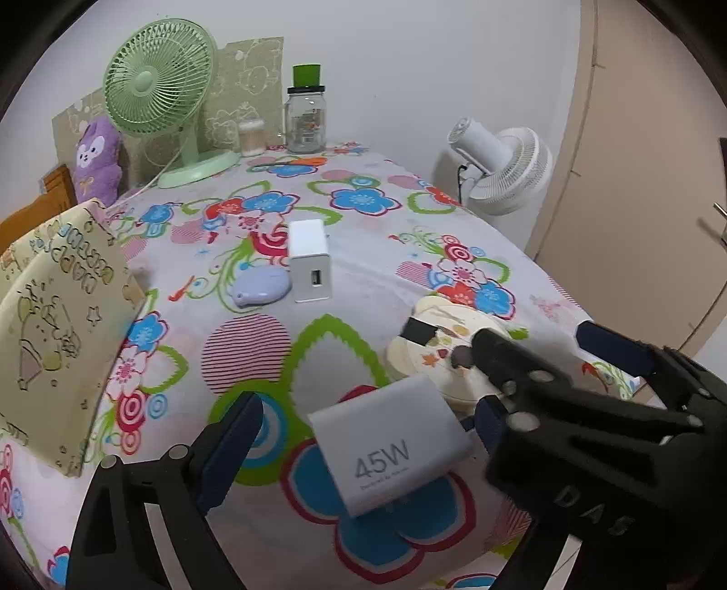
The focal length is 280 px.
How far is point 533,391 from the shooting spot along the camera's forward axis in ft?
0.22

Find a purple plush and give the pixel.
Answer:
(98, 159)

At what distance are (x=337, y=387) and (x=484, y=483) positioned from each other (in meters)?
0.09

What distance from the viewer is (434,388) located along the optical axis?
0.378ft

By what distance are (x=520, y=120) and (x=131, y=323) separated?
44.21 inches

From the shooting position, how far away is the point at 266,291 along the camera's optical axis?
0.18 metres

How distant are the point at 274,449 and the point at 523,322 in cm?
18.2

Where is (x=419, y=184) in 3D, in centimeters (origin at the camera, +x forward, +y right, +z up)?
(36.0, 7.6, 18.8)

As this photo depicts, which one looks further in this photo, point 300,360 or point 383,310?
point 383,310

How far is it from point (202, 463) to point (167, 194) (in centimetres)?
46.4

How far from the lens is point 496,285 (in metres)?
0.21

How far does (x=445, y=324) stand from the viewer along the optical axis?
0.545 feet

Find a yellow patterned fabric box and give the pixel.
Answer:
[59,327]

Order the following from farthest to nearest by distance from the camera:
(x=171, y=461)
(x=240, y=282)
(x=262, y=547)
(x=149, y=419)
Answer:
(x=240, y=282) → (x=149, y=419) → (x=262, y=547) → (x=171, y=461)

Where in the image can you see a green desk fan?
(159, 86)

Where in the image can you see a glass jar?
(307, 123)

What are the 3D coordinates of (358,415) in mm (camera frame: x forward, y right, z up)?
(106, -3, -39)

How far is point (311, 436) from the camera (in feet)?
0.41

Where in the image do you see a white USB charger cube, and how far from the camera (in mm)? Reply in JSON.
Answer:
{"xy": [309, 263], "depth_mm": 165}

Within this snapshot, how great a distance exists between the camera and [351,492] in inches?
3.33

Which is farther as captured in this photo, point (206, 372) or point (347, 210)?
point (347, 210)

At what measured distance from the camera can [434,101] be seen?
580 millimetres

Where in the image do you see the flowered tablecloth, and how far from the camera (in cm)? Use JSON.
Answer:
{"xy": [364, 282], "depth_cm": 20.1}
